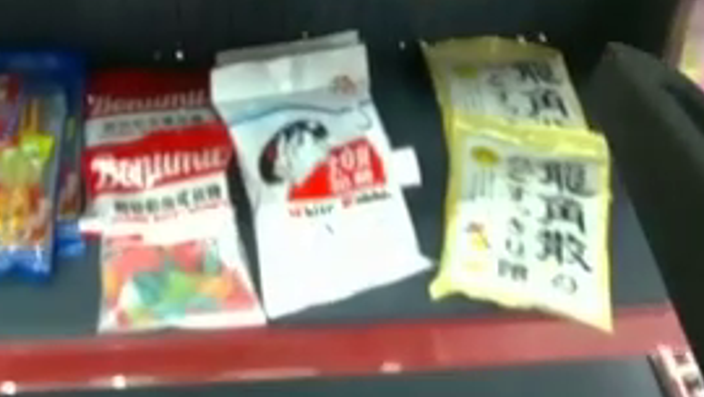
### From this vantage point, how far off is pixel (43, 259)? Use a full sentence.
Seen from the camera, pixel (43, 259) lies at a depth of 631 millimeters.

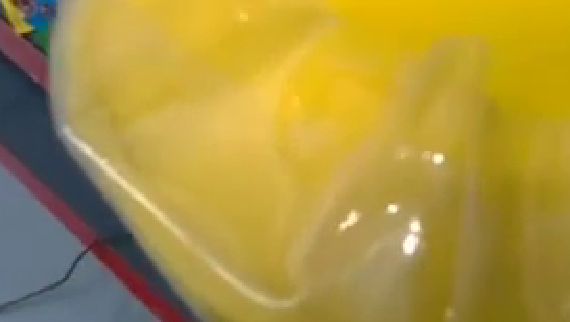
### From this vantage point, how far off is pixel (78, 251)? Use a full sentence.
Seen from the camera, pixel (78, 251) lies at a depth of 1366 millimeters.

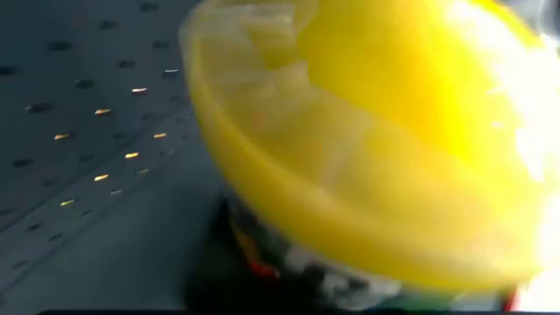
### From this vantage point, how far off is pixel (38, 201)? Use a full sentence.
Seen from the camera, pixel (38, 201) lies at a depth of 189 millimeters.

